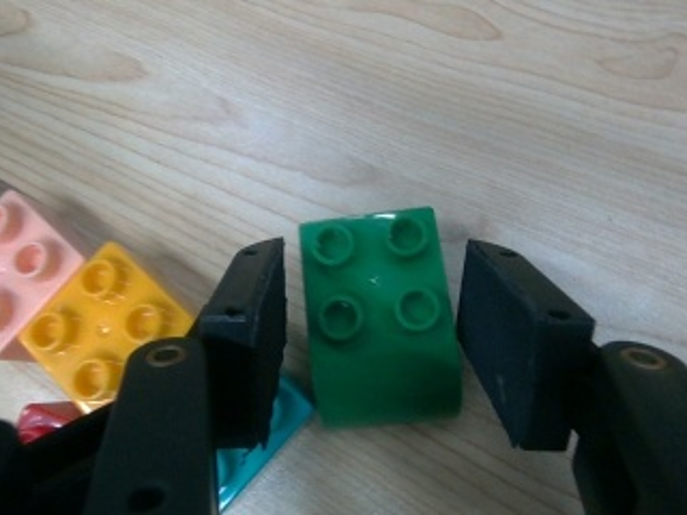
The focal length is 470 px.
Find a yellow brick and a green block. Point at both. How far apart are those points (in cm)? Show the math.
Yellow brick: at (112, 312), depth: about 10.9 cm
Green block: at (383, 344), depth: about 10.0 cm
Difference in the image plane: about 6.2 cm
Depth difference = 10.9 - 10.0 = 0.9 cm
Straight-line distance = sqrt(difference in the image plane^2 + depth difference^2) = sqrt(6.2^2 + 0.9^2) = 6.3 cm
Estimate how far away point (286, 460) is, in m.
0.113
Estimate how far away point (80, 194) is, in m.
0.140
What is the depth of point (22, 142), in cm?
14.8
